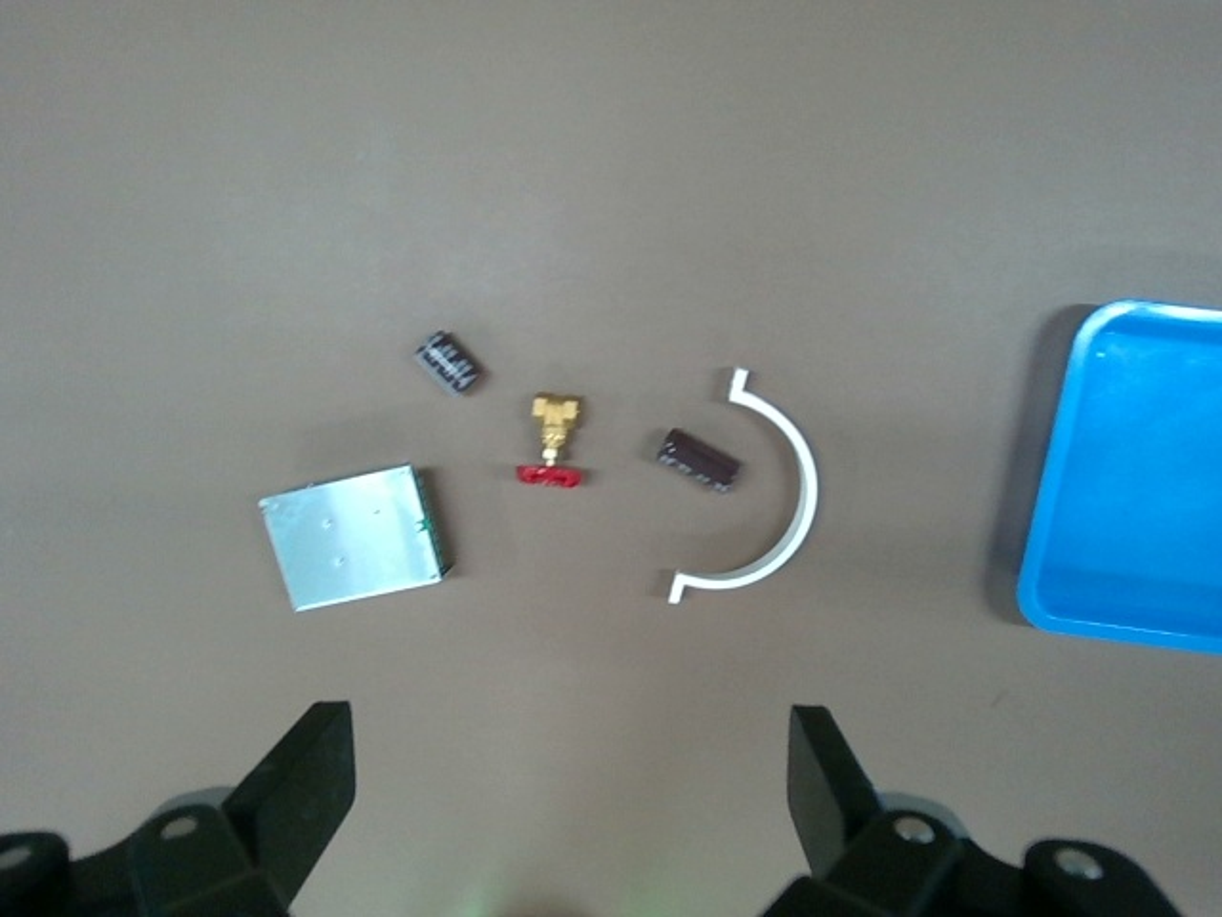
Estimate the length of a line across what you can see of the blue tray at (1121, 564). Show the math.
Actual span ≈ 26.4 cm
Edges: (1119, 302), (1119, 639)
Apparent span = 639 - 302 = 337 px
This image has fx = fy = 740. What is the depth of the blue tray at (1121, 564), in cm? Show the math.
Depth = focal length × actual span / apparent span = 740 × 26.4 / 337 = 58.0 cm
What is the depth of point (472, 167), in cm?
57.9
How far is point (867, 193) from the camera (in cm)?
56.7
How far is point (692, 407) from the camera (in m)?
0.604
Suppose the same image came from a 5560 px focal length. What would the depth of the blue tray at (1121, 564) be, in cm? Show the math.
Depth = focal length × actual span / apparent span = 5560 × 26.4 / 337 = 435.6 cm
